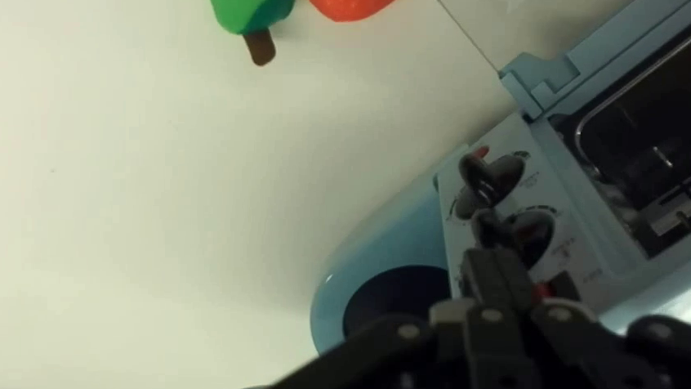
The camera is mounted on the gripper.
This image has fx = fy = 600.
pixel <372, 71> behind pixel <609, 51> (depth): 5.8 centimeters
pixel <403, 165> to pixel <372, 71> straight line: 5.8 centimeters
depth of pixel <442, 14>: 31.8 centimeters
